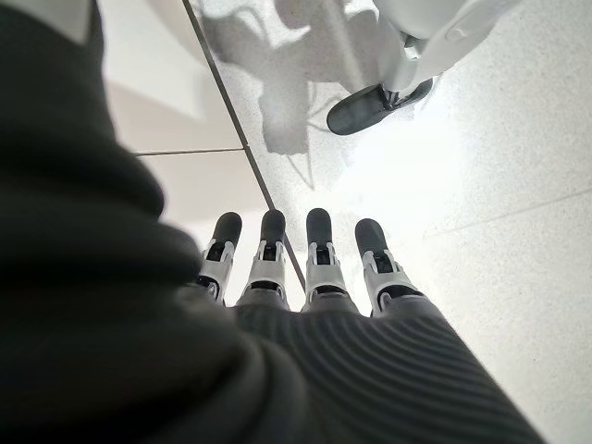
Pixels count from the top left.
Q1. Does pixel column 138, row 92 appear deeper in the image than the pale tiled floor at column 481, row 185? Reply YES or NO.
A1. NO

